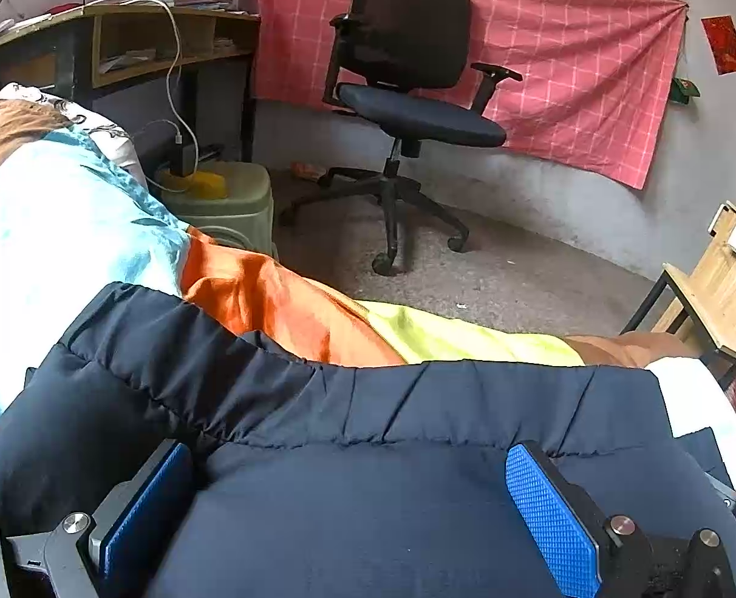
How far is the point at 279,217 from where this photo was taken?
1238 millimetres

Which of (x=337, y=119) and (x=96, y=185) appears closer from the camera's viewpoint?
(x=96, y=185)

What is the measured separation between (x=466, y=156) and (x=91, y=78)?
141.4cm

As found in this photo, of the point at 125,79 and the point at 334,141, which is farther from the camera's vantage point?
the point at 334,141

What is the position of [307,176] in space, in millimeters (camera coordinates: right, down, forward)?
(-253, -535, 1541)

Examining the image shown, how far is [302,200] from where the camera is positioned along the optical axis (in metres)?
1.237

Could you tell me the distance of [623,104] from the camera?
1222mm

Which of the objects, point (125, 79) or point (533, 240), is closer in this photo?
point (125, 79)

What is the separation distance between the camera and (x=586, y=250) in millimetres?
1704

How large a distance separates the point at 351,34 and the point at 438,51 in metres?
0.304

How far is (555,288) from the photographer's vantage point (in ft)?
4.438

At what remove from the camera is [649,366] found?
1.017ft

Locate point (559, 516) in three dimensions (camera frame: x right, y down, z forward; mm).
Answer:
(50, 53, 73)

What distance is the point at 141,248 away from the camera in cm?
21.2

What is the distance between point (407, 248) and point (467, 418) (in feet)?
3.855

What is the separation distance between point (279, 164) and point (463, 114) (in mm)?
855

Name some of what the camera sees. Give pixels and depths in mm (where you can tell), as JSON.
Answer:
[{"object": "navy padded jacket", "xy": [343, 535]}, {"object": "colour-block quilt", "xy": [39, 244], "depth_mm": 174}, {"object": "elastic hem", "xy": [246, 365]}]

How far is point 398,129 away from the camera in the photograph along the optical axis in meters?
0.922
